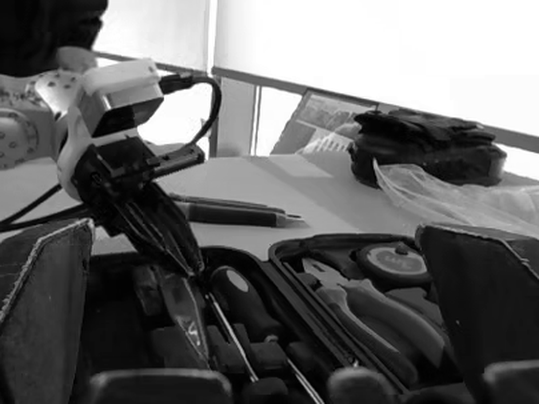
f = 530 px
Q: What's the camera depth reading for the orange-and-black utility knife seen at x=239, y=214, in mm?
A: 517
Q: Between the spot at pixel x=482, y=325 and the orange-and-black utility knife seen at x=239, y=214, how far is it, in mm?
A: 439
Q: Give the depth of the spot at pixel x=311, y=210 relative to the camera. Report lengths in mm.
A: 578
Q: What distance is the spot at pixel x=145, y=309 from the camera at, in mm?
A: 313
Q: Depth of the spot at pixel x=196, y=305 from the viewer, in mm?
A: 318
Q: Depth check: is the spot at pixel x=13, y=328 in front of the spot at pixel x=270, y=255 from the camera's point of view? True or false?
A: True.
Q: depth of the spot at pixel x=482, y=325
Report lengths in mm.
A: 82
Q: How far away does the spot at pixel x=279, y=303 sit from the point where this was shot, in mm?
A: 332
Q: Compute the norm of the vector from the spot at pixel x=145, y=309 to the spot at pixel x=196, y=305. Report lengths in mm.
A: 31
